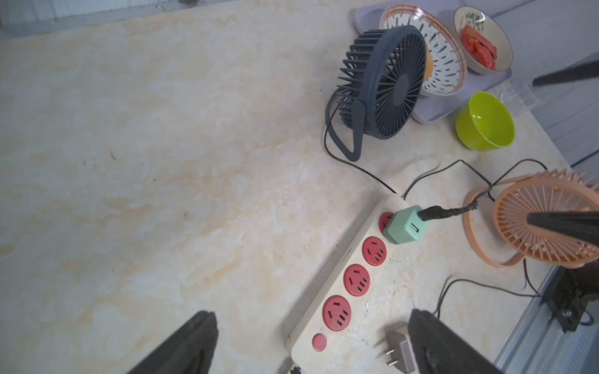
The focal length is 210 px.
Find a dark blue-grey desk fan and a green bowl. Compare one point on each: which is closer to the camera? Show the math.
Dark blue-grey desk fan: pixel (385, 81), depth ≈ 26.0 cm
Green bowl: pixel (484, 123), depth ≈ 42.5 cm
Compare the depths: 26.0 < 42.5
Closer: dark blue-grey desk fan
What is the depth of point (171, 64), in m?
0.297
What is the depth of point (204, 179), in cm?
27.0
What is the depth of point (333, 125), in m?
0.346
